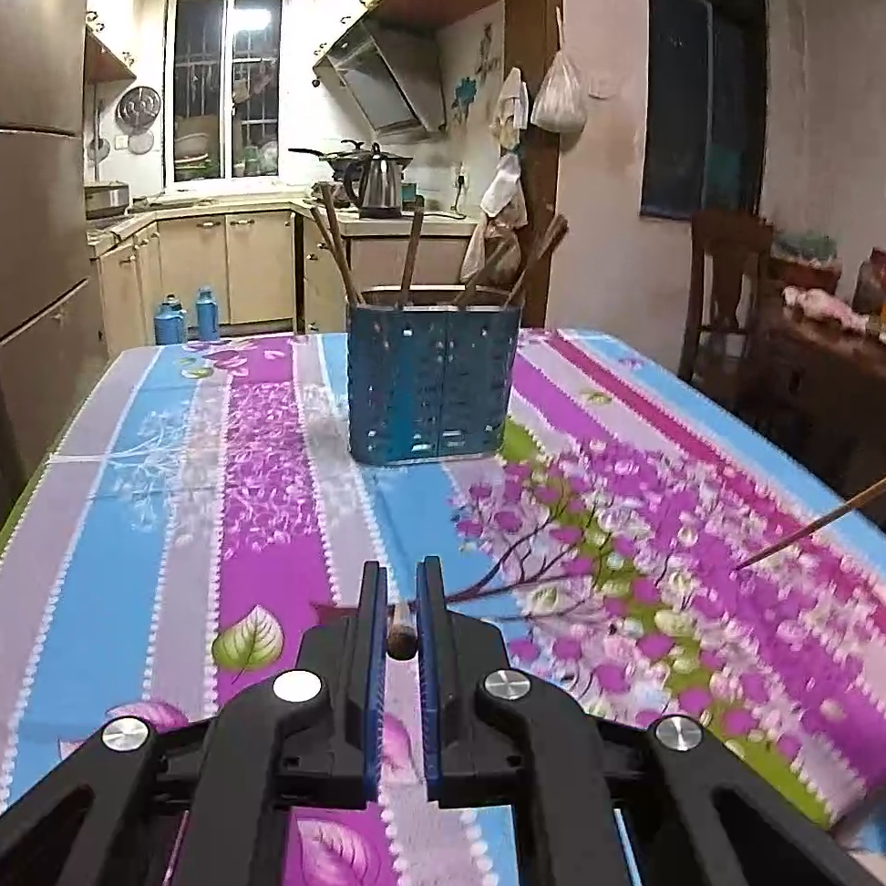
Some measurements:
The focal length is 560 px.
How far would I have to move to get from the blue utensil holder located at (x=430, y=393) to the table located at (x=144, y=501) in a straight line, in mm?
260 mm.
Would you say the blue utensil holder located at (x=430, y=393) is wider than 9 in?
No.
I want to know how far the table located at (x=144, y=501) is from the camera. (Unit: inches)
17.1 in.
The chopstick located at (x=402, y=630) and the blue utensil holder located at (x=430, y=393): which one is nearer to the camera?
The chopstick.
